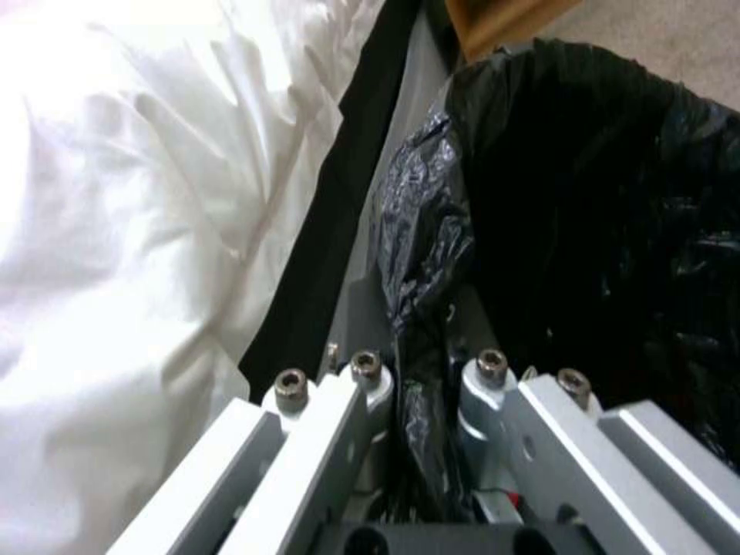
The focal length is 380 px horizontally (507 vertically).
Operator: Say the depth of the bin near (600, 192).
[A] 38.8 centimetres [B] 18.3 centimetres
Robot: B
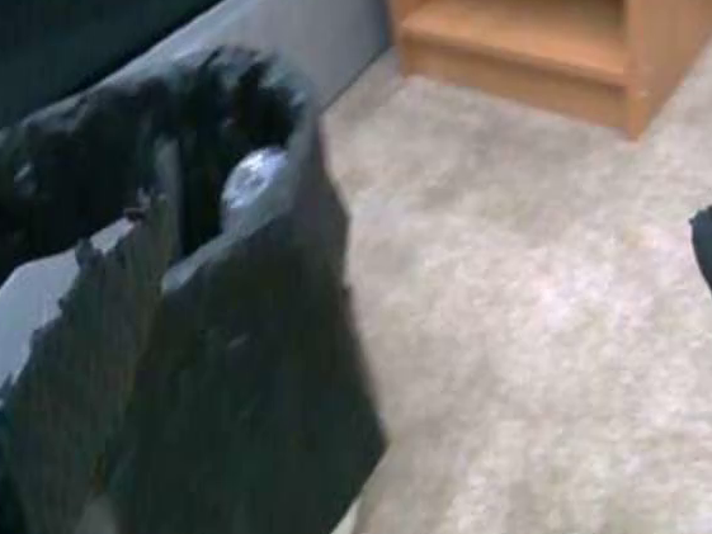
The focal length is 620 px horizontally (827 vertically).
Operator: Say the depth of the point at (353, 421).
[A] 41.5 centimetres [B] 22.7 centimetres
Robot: A
